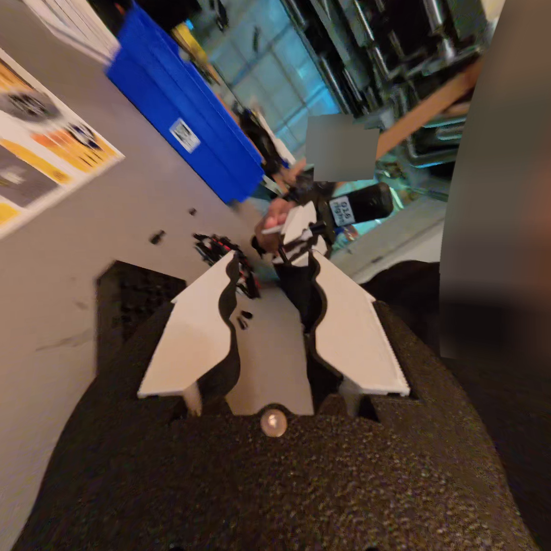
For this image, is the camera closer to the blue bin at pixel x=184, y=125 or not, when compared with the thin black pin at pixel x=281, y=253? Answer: No
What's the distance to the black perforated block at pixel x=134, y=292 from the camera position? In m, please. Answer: 0.145 metres
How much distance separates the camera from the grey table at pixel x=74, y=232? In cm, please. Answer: 16.2 centimetres
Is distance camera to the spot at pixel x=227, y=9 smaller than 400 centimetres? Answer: No
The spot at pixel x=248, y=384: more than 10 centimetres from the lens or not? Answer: Yes
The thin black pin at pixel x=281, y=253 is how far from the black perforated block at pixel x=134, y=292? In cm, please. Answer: 12.5 centimetres
